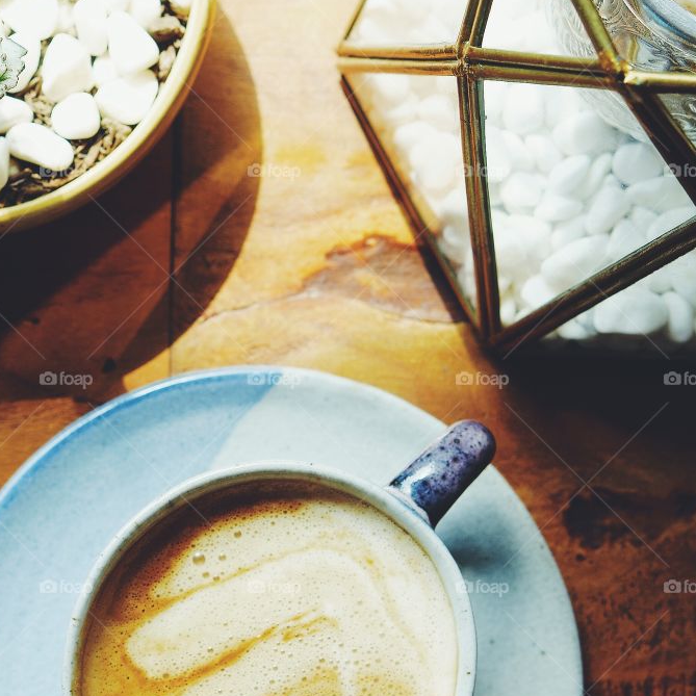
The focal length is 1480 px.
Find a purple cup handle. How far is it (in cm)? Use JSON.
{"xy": [446, 468], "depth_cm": 31.1}
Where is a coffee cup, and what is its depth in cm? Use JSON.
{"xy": [276, 664], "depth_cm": 32.2}
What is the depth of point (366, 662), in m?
0.322
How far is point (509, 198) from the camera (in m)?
0.329
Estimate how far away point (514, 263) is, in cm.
33.8
